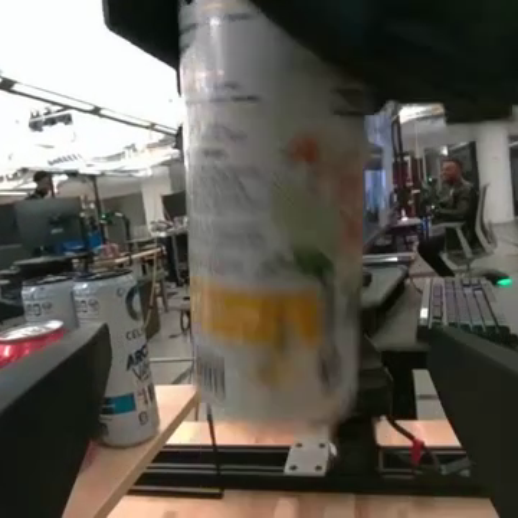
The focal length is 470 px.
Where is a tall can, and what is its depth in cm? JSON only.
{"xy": [274, 128], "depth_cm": 12.0}
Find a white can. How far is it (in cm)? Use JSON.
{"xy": [107, 300], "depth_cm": 40.0}
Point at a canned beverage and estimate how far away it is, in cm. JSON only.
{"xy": [28, 337], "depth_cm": 36.6}
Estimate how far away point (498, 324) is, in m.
0.78
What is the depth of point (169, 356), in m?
3.76
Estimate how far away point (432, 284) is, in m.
1.12
